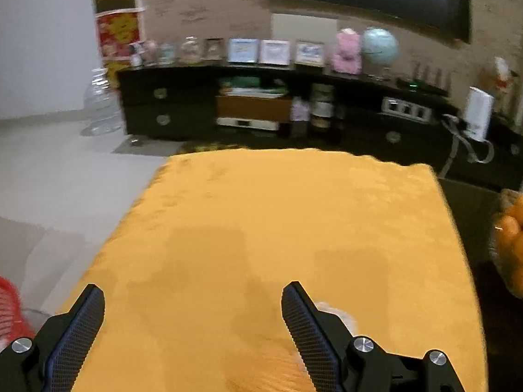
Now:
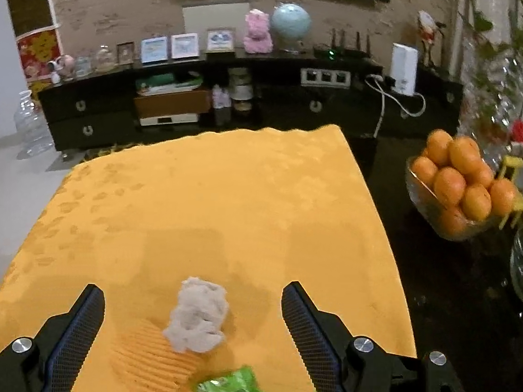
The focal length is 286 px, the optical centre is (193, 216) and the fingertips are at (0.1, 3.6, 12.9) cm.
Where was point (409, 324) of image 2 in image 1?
[484, 370]
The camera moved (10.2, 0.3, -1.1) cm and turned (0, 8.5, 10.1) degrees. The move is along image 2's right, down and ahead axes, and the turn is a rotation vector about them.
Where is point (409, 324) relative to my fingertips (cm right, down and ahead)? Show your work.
In image 1: (484, 370)
Lens distortion: too large to triangulate
Depth by eye ≈ 20.6 cm
Right of the camera ≈ 21.3 cm
Down from the camera ≈ 10.6 cm
From the fingertips = (right, down, depth) - fingertips = (21.3, 10.6, 20.6) - (0.1, 3.6, 12.9) = (21.2, 7.0, 7.7) cm
Between the fingers? no
